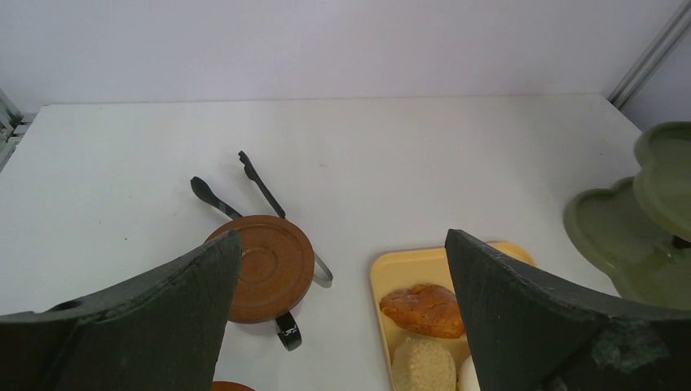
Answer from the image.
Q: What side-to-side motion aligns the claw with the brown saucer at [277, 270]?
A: Approximately 63mm to the left.
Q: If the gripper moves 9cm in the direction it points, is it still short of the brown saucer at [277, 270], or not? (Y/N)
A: N
